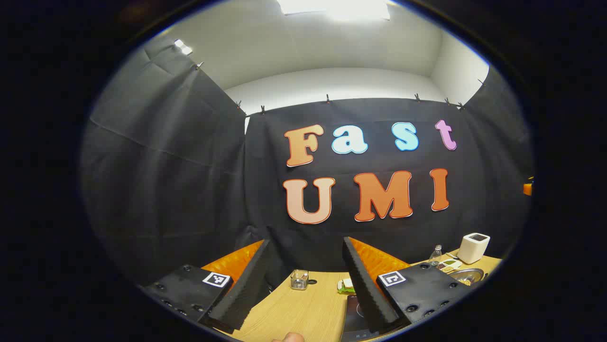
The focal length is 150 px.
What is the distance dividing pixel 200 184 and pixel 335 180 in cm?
69.7

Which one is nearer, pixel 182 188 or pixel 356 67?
pixel 182 188

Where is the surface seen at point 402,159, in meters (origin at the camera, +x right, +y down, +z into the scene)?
(0.603, -0.086, 0.774)

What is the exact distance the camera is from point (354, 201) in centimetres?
78.6

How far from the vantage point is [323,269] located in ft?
2.39

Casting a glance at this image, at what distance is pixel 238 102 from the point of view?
1.05 metres

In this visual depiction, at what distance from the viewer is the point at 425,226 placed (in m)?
0.62

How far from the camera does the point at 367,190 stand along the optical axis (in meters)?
0.78

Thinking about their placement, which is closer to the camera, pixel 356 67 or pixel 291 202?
pixel 291 202

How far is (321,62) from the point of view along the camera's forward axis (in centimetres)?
189.6

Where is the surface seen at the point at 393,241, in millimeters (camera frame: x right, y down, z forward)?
(517, 450, 662)

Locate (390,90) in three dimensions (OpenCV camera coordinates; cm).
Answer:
(131.2, -140.4, 168.0)

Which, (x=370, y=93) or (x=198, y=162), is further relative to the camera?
(x=370, y=93)

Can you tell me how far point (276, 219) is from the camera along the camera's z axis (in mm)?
877

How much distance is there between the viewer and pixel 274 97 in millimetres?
2044

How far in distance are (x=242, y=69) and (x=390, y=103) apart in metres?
2.52

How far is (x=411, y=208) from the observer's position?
0.68 m

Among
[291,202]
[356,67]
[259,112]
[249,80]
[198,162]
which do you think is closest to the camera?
[198,162]

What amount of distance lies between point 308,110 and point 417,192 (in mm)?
996

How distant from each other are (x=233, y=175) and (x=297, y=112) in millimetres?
725

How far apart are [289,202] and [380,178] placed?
0.55m

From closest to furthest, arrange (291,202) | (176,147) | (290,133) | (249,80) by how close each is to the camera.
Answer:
(176,147)
(291,202)
(290,133)
(249,80)

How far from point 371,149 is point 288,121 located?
2.098 feet
